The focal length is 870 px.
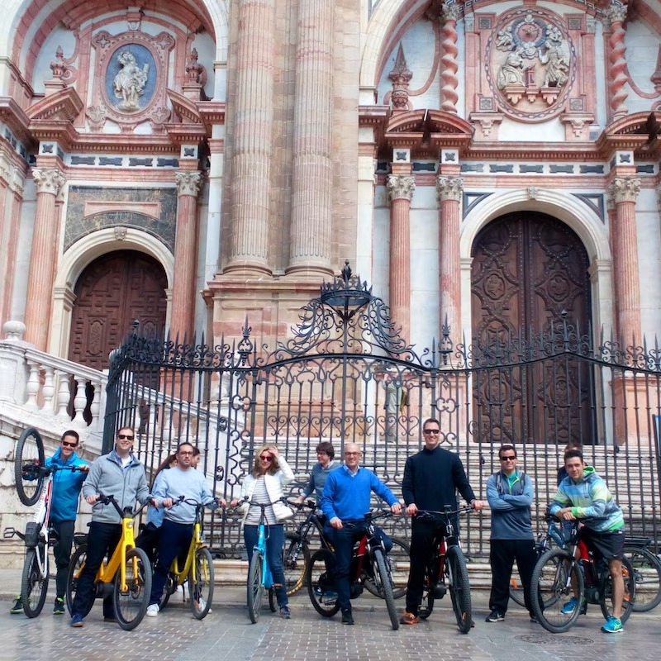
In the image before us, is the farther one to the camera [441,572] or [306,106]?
[306,106]

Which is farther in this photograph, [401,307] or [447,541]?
[401,307]

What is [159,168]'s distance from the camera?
1988 cm

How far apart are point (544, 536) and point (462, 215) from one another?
11.2m

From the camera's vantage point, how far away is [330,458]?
27.9ft

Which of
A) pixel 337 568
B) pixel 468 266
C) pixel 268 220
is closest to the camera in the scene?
pixel 337 568

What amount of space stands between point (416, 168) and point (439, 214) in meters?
1.27

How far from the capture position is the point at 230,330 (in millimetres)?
15398

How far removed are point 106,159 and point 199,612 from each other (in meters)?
14.5

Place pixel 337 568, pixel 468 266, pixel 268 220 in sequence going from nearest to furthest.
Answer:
pixel 337 568
pixel 268 220
pixel 468 266

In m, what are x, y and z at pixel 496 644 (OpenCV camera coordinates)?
(1.30, 2.46, 6.81)

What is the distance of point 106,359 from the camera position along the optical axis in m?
19.4

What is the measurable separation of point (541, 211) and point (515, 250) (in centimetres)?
109

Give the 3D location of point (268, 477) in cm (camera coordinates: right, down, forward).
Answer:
(-58, 136, 805)

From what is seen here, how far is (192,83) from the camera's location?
19641 mm

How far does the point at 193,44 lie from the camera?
2053 centimetres

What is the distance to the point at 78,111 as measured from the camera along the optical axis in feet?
64.8

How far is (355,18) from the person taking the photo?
1795cm

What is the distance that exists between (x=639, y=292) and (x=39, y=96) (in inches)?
563

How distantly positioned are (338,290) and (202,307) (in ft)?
25.6

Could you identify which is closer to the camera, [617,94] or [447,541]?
[447,541]

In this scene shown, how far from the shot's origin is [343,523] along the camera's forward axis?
7.73 m

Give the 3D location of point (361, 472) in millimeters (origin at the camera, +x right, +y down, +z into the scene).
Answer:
(284, 1300, 7969)
